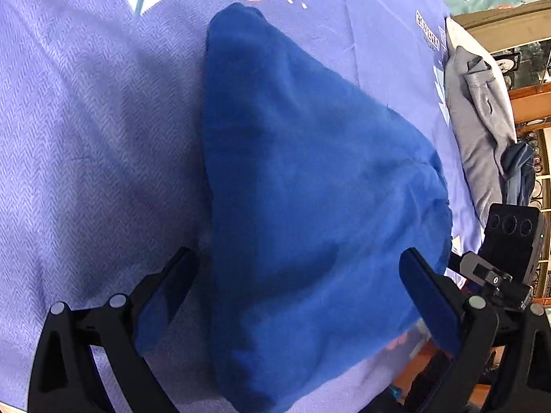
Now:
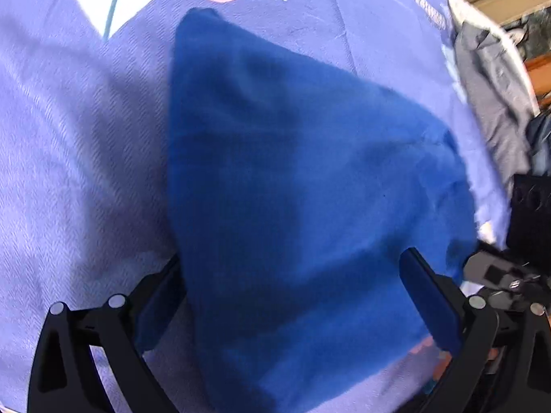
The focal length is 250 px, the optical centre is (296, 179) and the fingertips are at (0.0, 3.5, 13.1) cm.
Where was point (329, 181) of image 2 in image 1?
[348, 185]
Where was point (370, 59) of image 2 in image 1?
[373, 74]
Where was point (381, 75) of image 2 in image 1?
[382, 91]
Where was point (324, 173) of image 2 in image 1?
[344, 178]
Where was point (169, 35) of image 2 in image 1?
[201, 23]
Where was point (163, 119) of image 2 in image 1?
[190, 105]
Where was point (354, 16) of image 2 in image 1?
[363, 32]
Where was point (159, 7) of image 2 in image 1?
out of view
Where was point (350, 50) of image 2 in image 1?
[357, 64]
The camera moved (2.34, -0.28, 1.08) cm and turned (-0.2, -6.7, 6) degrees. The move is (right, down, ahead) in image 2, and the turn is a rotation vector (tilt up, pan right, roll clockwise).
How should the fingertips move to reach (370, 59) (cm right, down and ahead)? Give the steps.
Match in image 1: (373, 74)
Lens distortion: too large to triangulate
Estimated depth ≈ 22.8 cm
Right of the camera ≈ 7.6 cm
Down from the camera ≈ -12.4 cm
From the fingertips = (right, down, depth) - fingertips = (7.6, -12.4, 22.8) - (0.0, 3.5, 13.1) = (7.6, -15.9, 9.7) cm
If I closed now, would that point be between the fingertips? no
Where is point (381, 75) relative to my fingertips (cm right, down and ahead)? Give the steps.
Match in image 1: (382, 91)
Lens distortion: too large to triangulate
Estimated depth ≈ 23.4 cm
Right of the camera ≈ 8.9 cm
Down from the camera ≈ -10.8 cm
From the fingertips = (right, down, depth) - fingertips = (8.9, -10.8, 23.4) - (0.0, 3.5, 13.1) = (8.9, -14.3, 10.3) cm
If I closed now, would that point be between the fingertips? no
